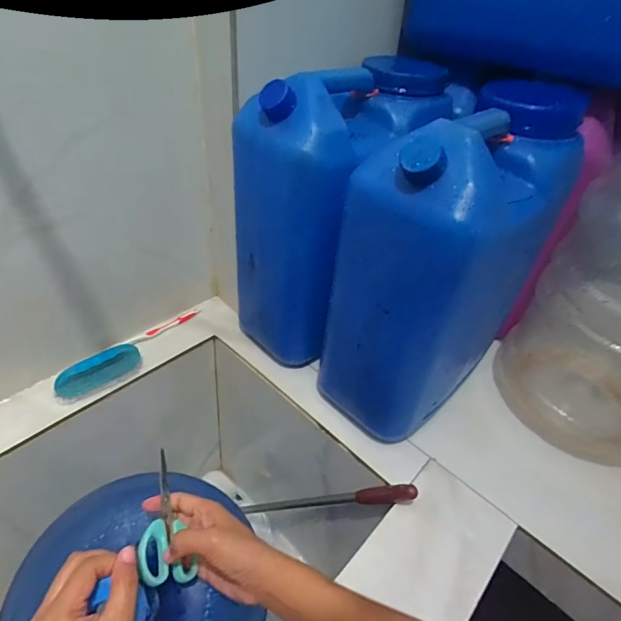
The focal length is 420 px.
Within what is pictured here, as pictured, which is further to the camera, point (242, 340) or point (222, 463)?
point (222, 463)

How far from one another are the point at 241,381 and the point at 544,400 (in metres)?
0.619

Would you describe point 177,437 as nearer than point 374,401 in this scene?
No

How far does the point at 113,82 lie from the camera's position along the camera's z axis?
0.507m

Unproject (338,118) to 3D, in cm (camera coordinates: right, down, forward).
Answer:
(3.2, -22.0, 47.6)

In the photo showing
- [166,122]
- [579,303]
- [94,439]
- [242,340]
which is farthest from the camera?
[94,439]

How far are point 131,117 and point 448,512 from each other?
0.662 m

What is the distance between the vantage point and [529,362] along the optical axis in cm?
64.9

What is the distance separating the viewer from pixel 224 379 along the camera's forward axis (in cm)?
97.2

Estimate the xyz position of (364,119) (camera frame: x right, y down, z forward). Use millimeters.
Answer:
(73, -256, 558)

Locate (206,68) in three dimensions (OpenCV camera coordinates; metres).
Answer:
(-0.143, -0.332, 0.570)

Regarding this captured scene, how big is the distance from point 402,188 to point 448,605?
0.484 meters

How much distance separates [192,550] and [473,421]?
19.80 inches

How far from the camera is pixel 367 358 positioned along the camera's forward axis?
1.708 feet

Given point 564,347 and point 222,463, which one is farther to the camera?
point 222,463

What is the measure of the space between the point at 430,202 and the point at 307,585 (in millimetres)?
352

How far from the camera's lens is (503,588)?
2.022 ft

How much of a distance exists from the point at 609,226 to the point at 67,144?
25.68 inches

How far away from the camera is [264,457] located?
0.949 meters

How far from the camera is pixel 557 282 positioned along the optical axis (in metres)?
0.554

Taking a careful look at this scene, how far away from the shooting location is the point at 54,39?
1.468 ft

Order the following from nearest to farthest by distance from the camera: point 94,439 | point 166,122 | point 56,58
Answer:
point 56,58
point 166,122
point 94,439

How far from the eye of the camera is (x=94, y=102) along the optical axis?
50.5cm
